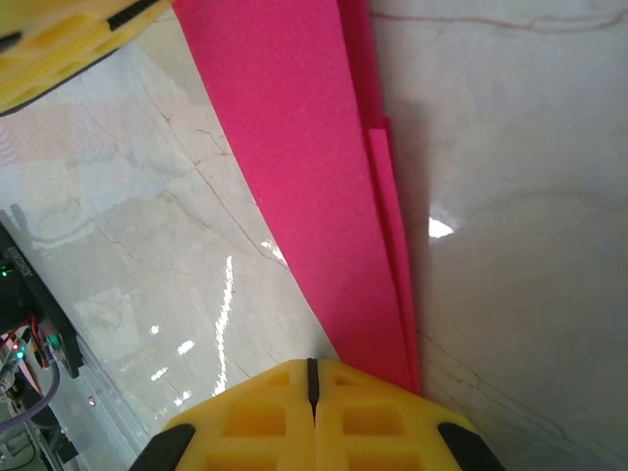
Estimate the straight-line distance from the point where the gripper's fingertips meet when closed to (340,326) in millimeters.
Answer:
22

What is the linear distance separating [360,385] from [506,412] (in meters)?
0.026

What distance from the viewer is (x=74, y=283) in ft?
0.820

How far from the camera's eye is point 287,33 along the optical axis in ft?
0.200

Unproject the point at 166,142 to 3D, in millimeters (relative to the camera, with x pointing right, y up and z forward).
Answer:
(-40, 26, 107)

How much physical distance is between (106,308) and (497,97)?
0.733 ft

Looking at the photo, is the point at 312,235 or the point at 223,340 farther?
the point at 223,340

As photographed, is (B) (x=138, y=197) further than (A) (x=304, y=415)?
Yes

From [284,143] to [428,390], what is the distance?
0.176 ft

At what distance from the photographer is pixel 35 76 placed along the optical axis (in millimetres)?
71

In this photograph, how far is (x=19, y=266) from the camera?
35.4 centimetres

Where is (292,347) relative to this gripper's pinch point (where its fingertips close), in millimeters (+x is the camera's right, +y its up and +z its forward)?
(-6, 6, 7)

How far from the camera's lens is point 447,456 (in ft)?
0.177

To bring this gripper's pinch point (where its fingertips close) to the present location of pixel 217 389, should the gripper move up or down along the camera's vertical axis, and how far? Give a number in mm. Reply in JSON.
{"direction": "down", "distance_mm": 22}

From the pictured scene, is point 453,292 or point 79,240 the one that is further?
point 79,240

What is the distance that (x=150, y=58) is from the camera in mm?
98

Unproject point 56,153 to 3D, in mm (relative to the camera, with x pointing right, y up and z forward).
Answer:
(-119, 39, 180)

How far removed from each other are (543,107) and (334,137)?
0.030 meters

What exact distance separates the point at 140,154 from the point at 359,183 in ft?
0.280

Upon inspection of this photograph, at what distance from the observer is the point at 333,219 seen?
7.0 cm

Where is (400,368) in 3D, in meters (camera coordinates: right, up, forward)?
(0.017, -0.025, 0.073)

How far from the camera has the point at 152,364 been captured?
19.2cm

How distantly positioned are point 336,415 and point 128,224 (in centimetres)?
11.7

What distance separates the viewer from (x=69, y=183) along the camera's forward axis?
0.183m

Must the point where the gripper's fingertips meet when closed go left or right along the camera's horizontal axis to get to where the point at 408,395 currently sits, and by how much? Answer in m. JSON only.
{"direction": "right", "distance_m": 0.017}

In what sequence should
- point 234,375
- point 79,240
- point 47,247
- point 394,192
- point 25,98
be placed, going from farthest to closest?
point 47,247, point 79,240, point 234,375, point 25,98, point 394,192

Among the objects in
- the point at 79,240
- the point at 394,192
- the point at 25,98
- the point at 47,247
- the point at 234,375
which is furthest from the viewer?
the point at 47,247
